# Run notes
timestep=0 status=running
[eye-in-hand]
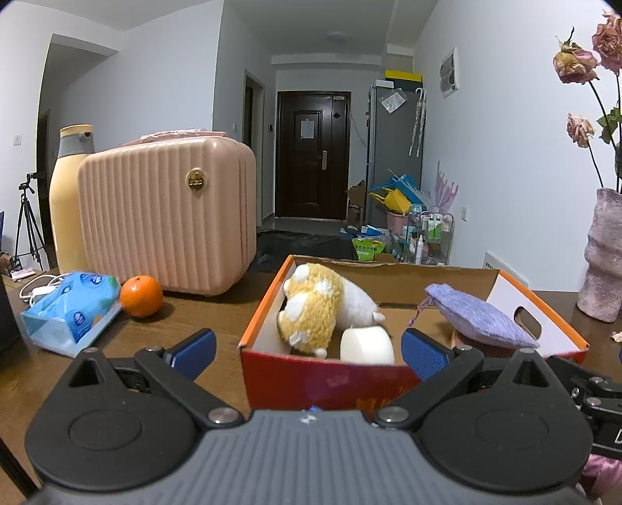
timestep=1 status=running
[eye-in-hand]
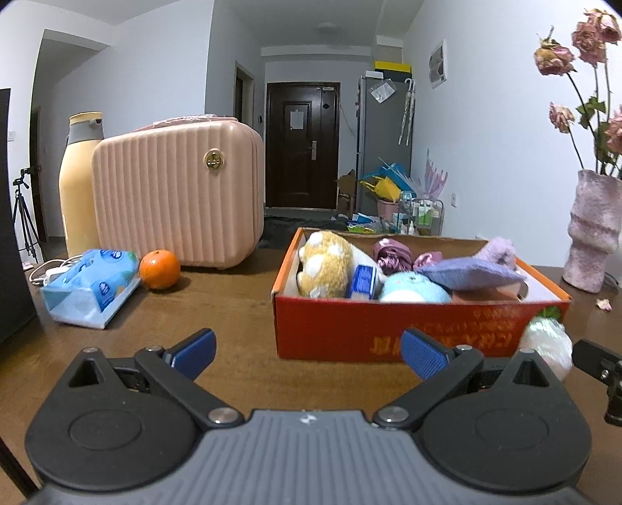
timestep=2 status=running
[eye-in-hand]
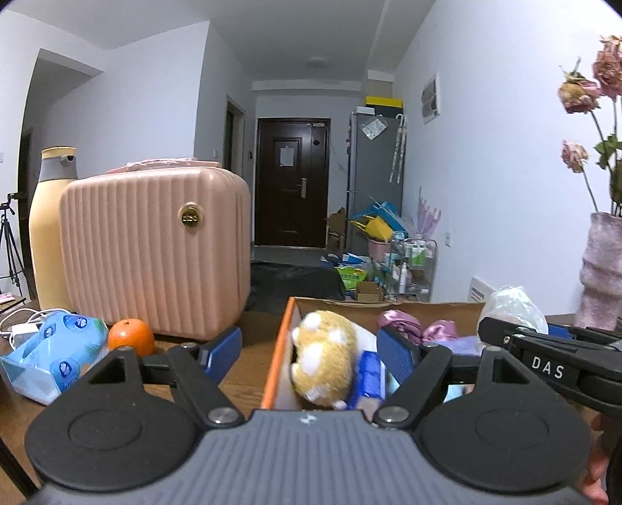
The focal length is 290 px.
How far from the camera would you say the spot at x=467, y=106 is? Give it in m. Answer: That's 1.31 m.
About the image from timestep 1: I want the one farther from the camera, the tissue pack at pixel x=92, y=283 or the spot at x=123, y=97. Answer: The spot at x=123, y=97, it's more distant.
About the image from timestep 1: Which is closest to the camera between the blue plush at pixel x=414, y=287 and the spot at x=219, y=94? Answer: The blue plush at pixel x=414, y=287, it seems.
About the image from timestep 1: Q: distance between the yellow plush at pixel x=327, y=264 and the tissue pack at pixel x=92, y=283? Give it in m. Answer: Straight line: 0.28 m.
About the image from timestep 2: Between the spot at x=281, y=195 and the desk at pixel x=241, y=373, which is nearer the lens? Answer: The desk at pixel x=241, y=373 is the nearer one.
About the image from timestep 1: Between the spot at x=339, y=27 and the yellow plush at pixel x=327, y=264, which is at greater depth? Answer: Probably the spot at x=339, y=27.
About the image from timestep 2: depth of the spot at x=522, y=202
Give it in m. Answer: 0.92 m.
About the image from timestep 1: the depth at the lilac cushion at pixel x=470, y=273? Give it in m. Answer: Somewhere near 0.27 m.
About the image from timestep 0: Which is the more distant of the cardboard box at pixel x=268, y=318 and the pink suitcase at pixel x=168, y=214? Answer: It would be the pink suitcase.
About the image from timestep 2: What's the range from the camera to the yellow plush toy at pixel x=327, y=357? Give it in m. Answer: 0.25 m from the camera.
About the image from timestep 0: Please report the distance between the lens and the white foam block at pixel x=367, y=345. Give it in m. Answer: About 0.23 m from the camera.
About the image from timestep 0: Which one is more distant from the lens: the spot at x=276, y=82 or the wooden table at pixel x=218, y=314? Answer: The spot at x=276, y=82 is further away.
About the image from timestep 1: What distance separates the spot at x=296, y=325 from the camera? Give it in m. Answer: Looks like 0.25 m.
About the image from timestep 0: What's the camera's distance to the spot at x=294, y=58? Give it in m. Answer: Around 3.70 m.
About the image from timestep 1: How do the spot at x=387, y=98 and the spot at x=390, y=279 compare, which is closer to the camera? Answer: The spot at x=390, y=279, I think.
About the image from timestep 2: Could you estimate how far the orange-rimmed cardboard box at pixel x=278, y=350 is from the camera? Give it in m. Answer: Roughly 0.25 m from the viewpoint.
